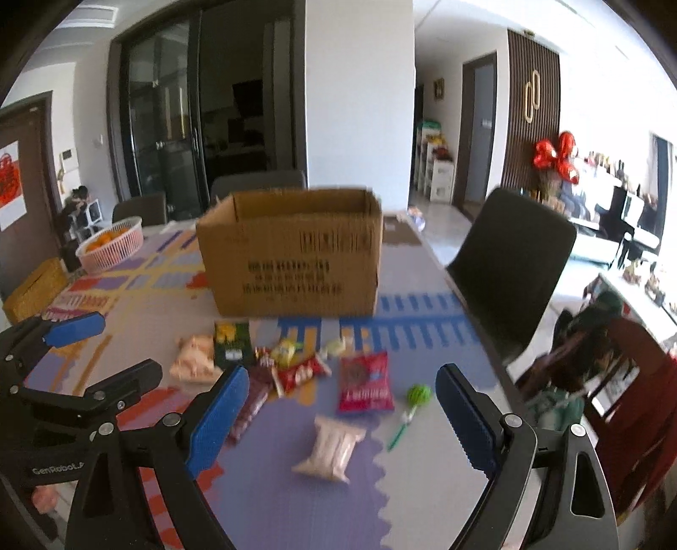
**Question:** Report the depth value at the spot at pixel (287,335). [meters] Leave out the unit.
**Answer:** 0.340

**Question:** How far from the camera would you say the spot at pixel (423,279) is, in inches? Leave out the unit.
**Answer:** 17.7

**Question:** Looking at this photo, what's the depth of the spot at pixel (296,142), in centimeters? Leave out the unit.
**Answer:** 126.3

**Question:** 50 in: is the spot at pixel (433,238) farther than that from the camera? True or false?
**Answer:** true

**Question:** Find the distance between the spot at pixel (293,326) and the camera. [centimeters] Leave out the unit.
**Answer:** 35.5

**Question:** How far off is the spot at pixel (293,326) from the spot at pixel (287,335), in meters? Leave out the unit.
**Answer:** 0.019

